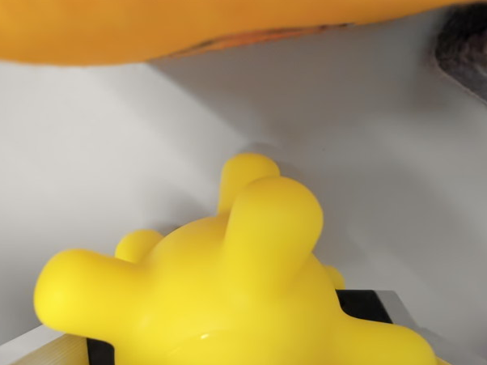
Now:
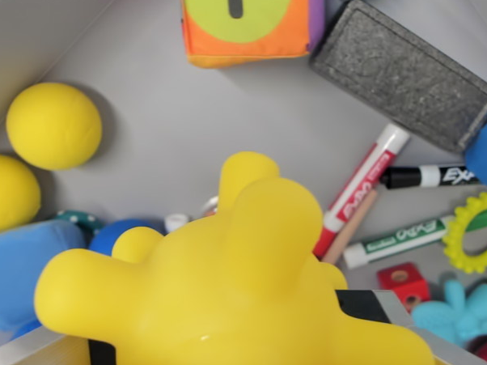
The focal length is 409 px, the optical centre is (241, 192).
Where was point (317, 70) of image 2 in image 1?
[481, 75]
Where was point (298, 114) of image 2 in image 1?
[391, 195]
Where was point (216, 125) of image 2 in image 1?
[164, 224]
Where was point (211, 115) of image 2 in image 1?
[150, 198]
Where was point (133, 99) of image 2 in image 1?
out of view
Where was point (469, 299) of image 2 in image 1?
out of view
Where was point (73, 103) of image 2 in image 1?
out of view
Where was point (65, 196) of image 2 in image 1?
out of view
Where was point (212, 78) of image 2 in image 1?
[148, 99]
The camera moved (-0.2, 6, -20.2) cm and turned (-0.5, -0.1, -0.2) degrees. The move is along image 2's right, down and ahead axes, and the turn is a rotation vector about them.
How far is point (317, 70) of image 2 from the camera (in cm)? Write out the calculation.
Same point in image 1: (481, 75)
Lens distortion: small
With the camera's turn undone = (481, 75) rotated by (0.5, 0.1, 0.2) degrees = (483, 72)
Disparity in x = 483 - 317 = 166 px
Pixels from centre = 483 - 241 = 242 px
Depth = (focal length * move right - pixels from centre * move ahead) / disparity = (409 * (-0.2) - 242 * (-20.2)) / 166 = (-81.8 - (-4888.4)) / 166 = 4806.6 / 166 = 29.0 cm
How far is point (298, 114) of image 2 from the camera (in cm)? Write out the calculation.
Same point in image 1: (391, 195)
Lens distortion: small
With the camera's turn undone = (391, 195) rotated by (0.5, 0.1, 0.2) degrees = (392, 192)
Disparity in x = 392 - 298 = 94 px
Pixels from centre = 392 - 241 = 151 px
Depth = (focal length * move right - pixels from centre * move ahead) / disparity = (409 * (-0.2) - 151 * (-20.2)) / 94 = (-81.8 - (-3050.2)) / 94 = 2968.4 / 94 = 31.6 cm
